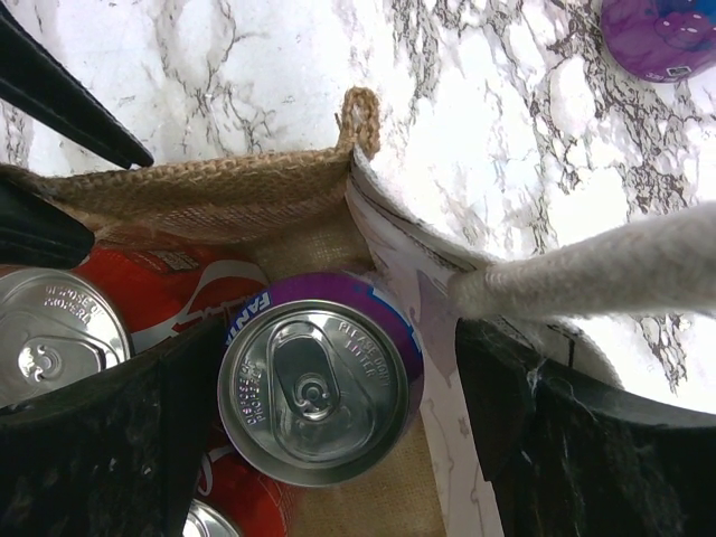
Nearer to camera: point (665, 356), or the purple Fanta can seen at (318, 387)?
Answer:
The purple Fanta can seen at (318, 387), by the look of it.
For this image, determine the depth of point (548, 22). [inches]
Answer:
Point (548, 22) sits about 8.8 inches away.
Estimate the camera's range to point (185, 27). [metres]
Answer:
Approximately 0.228 metres.
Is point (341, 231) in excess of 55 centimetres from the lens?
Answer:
Nope.
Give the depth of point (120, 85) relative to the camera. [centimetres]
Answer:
Close to 23.2 centimetres.
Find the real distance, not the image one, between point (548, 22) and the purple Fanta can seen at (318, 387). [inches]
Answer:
Roughly 8.5 inches.
